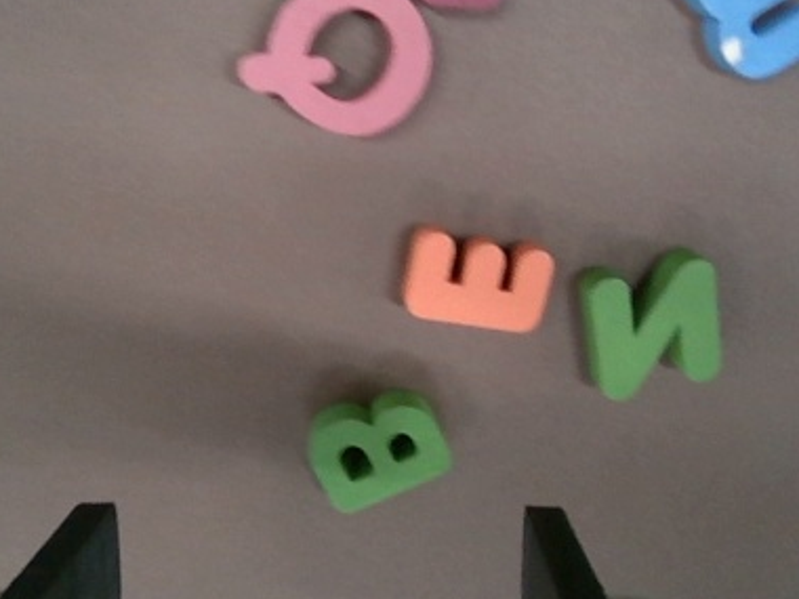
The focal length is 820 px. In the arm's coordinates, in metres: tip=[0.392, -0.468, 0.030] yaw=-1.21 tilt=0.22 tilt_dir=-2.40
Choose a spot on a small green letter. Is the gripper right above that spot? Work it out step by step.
Small green letter: at (375, 455)
Where the gripper would land: (315, 474)
Gap right in the picture ≈ 0.014 m
Gap up in the picture ≈ 0.005 m
Picture right, in the arm's axes = (cos(yaw), sin(yaw)) = (cos(-1.21), sin(-1.21)) = (0.353, -0.936)
Picture up, in the arm's axes = (-sin(yaw), cos(yaw)) = (0.936, 0.353)
Move = gap right × picture right + gap up × picture up = 0.014 × (0.353, -0.936) + 0.005 × (0.936, 0.353) = (0.010, -0.011) m
New position = tip + move = (0.392, -0.468) + (0.010, -0.011) = (0.402, -0.479) m
Length of the move = √(0.010² + (-0.011)²) = 0.015 m
Lined up (within 0.02 m)? 0.015 < 0.02, so yes
